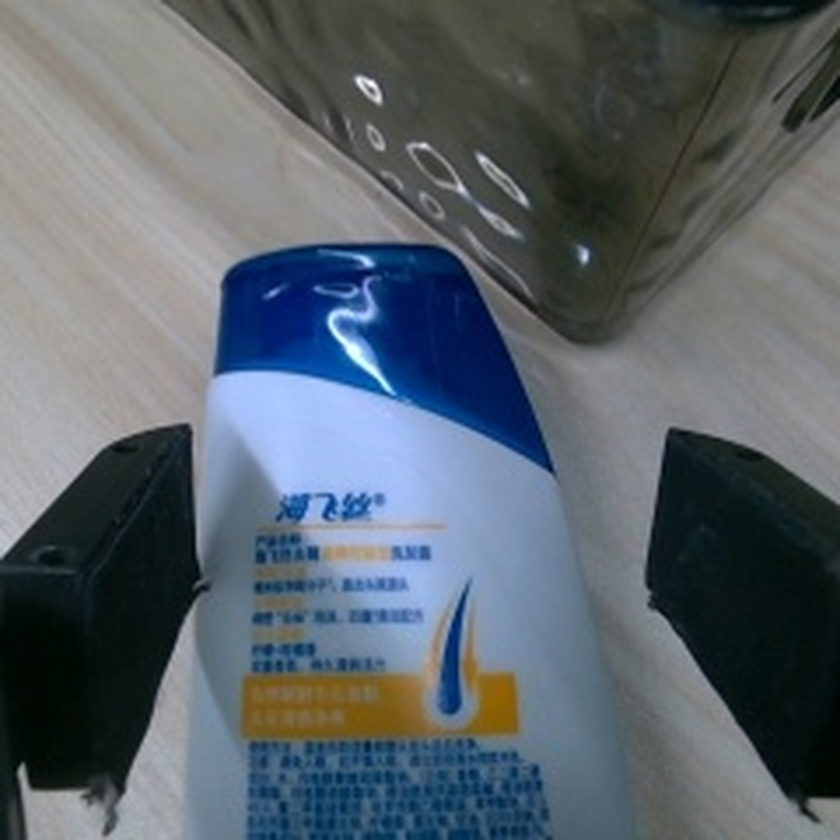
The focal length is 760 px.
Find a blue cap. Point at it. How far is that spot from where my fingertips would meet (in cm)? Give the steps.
Where the fingertips would meet: at (409, 464), depth ≈ 11.2 cm
Blue cap: at (362, 316), depth ≈ 11.1 cm
Ahead = object depth - fingertip depth = 11.1 - 11.2 = -0.1 cm
Right of the fingertips ≈ -0.7 cm
Down from the fingertips ≈ -2.2 cm
Distance = √(ahead² + right² + down²) = √((-0.1)² + (-0.7)² + (-2.2)²) = 2.3 cm
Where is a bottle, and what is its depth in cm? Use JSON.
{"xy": [404, 701], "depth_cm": 9.4}
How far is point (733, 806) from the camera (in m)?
0.118
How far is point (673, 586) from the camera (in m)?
0.092
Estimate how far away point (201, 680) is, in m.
0.092
